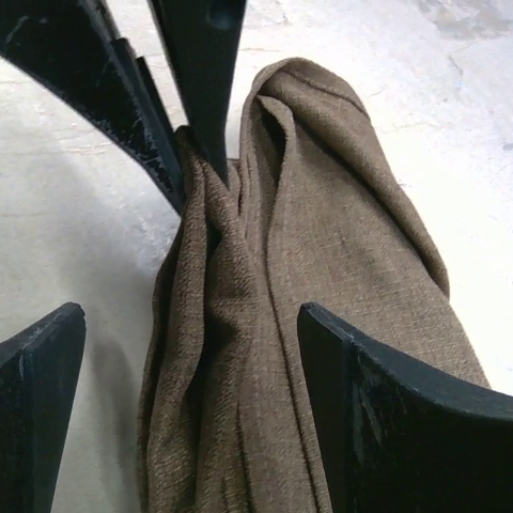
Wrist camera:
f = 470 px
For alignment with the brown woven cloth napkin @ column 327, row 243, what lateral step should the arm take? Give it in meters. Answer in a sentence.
With respect to the gripper tips, the lateral displacement of the brown woven cloth napkin is 0.057 m to the right.
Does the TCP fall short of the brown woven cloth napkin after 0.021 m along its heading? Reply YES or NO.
YES
